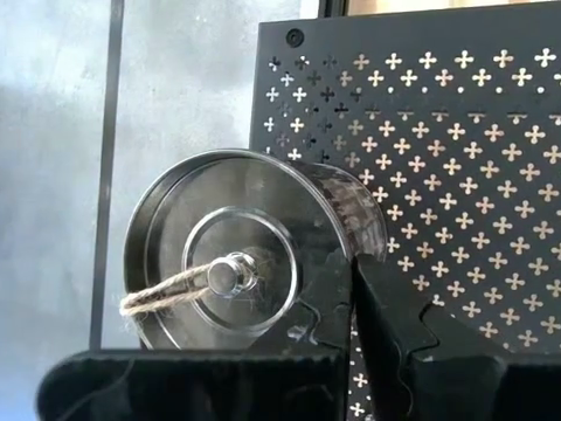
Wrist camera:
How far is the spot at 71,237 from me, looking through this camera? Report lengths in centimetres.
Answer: Approximately 166.4 cm
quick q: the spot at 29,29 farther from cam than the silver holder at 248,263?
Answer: Yes
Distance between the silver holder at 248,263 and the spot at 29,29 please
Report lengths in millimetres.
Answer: Approximately 2066 mm
